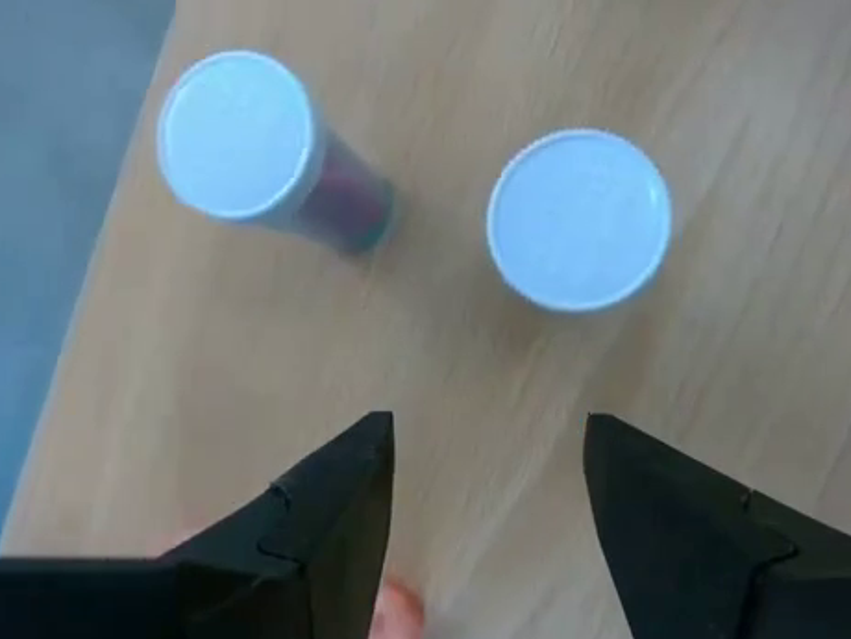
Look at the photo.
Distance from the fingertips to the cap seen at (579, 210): 2 in.
